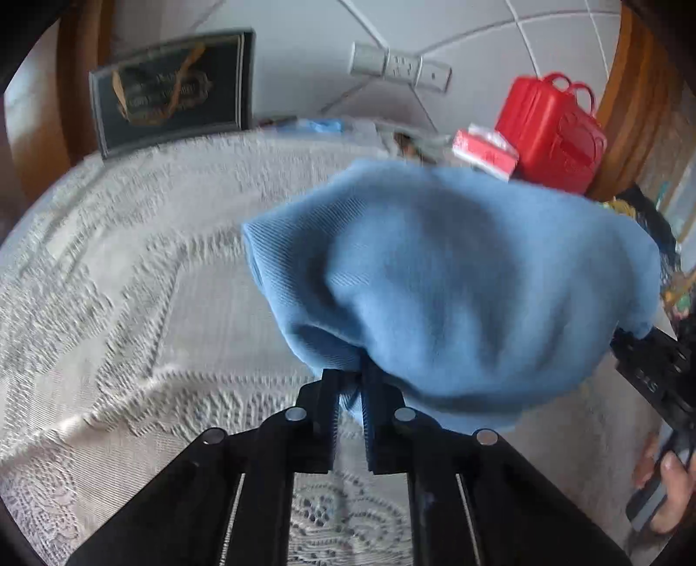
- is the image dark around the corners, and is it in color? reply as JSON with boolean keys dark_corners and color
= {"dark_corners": true, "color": true}
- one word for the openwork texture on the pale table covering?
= lace
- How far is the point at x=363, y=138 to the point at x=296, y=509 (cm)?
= 45.8
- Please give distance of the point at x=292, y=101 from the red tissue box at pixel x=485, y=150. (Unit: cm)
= 46.1
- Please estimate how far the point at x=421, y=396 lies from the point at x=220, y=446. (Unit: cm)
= 8.2
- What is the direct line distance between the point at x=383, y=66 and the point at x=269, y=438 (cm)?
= 72.8
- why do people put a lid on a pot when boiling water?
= The lid traps heat so the water boils faster.
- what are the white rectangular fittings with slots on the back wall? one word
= outlets
